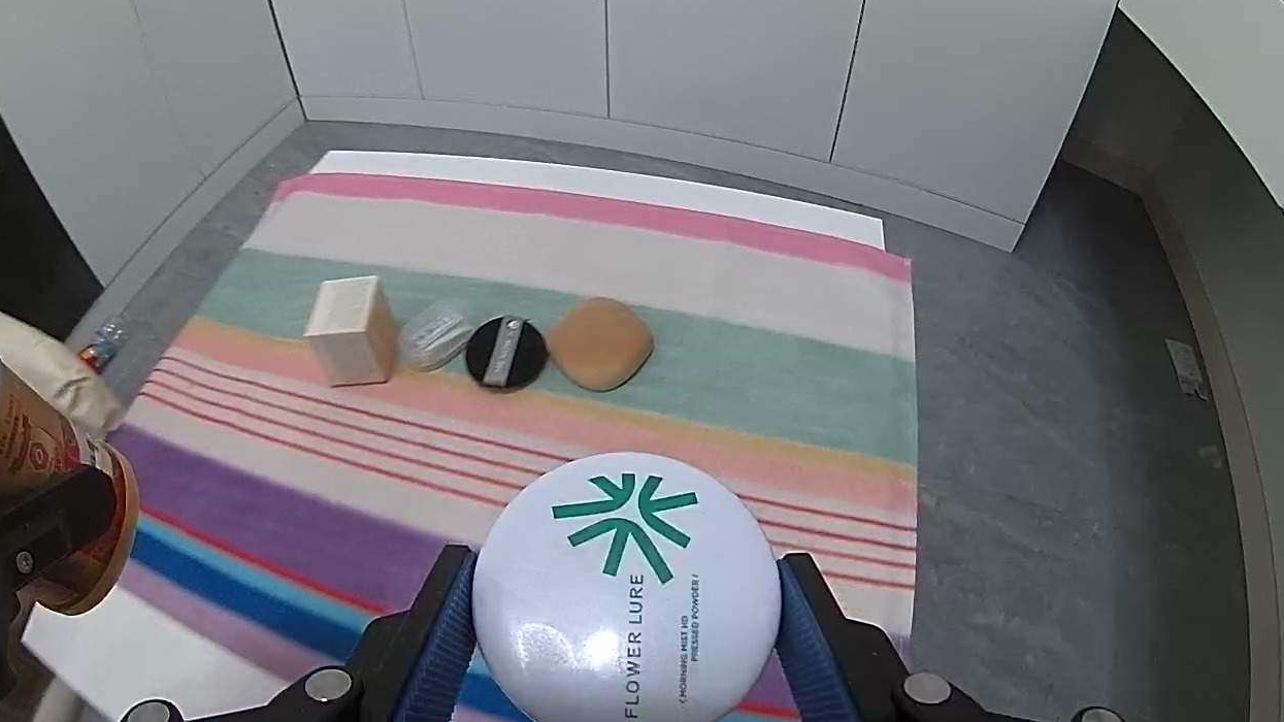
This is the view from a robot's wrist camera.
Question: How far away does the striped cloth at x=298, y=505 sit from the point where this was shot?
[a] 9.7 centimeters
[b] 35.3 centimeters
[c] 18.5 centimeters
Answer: b

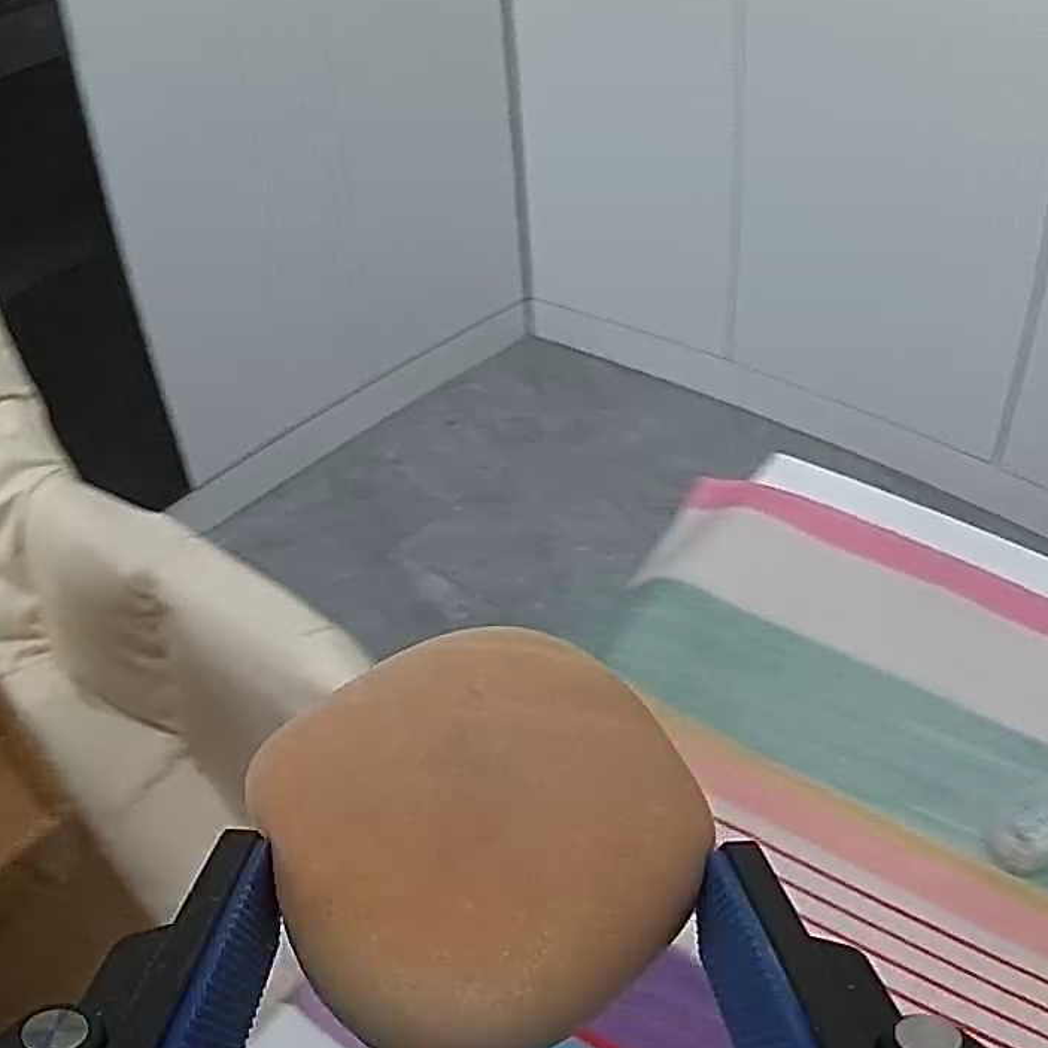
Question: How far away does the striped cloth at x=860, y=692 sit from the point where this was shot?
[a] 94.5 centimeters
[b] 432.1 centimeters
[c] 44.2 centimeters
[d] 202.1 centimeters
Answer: c

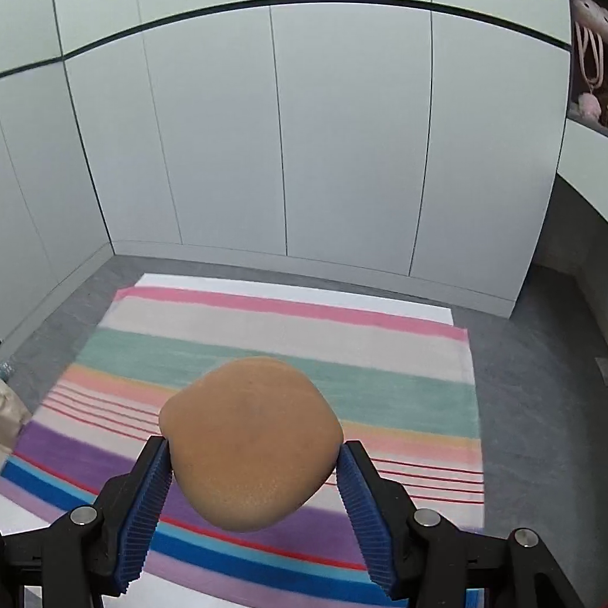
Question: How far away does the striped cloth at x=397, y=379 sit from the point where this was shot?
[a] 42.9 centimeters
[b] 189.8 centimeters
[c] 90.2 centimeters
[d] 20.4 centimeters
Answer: a

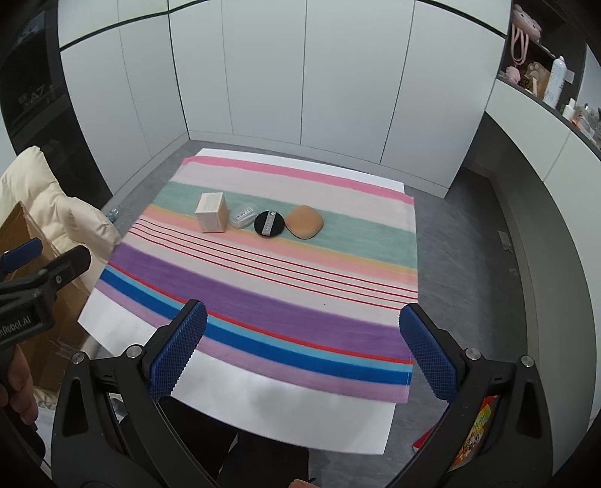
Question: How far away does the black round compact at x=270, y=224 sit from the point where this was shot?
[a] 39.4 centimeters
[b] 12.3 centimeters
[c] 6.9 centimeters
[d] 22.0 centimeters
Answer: a

